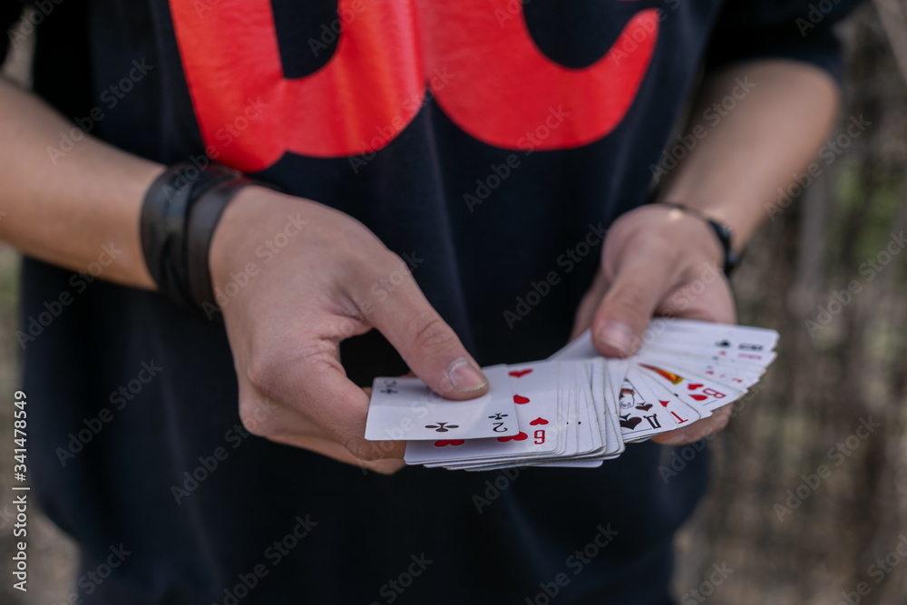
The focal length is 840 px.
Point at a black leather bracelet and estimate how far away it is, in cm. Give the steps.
Pixel: (185, 229)
Edge pixels: (172, 301), (196, 167)
Span in pixels = sqrt((196 - 172)^2 + (301 - 167)^2) = 136 px
Physical span ≈ 5.6 cm
Depth = focal length * physical span / span in pixels = 840 * 5.6 / 136 = 34.6 cm
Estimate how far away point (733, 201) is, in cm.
47.3
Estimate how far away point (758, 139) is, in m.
0.486
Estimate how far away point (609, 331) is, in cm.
39.4
